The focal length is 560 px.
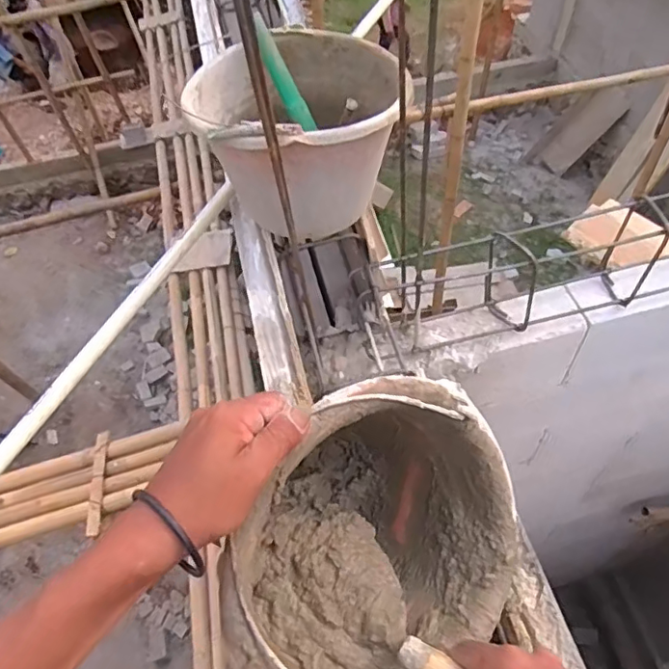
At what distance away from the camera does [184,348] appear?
9.097 feet

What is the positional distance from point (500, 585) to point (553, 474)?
4.531ft

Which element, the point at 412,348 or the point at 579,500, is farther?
the point at 579,500

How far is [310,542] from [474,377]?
2.056 ft

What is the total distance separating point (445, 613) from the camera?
0.473 meters

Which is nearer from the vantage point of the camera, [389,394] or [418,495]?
[389,394]

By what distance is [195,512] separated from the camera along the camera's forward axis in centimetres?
30.4

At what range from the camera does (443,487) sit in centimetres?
50.9

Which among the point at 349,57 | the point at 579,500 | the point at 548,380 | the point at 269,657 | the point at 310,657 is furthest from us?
the point at 579,500

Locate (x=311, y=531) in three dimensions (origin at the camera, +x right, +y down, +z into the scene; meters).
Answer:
(-0.018, 0.157, 0.448)

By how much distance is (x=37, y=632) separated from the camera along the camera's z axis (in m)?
0.265

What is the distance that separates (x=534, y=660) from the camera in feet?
1.120

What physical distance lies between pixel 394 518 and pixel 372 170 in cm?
46.3

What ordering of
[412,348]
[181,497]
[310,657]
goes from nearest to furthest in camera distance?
[181,497] → [310,657] → [412,348]

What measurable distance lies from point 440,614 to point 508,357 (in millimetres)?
579

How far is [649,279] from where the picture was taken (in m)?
0.994

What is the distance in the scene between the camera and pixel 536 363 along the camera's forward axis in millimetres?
1020

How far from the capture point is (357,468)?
22.13 inches

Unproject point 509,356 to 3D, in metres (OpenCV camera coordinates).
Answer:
(0.303, 0.038, 0.976)

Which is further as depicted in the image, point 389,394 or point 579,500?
point 579,500

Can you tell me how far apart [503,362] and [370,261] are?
12.82 inches

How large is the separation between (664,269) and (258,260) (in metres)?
0.729

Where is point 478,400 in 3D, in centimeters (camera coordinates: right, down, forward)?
(27.5, 12.6, 107.6)
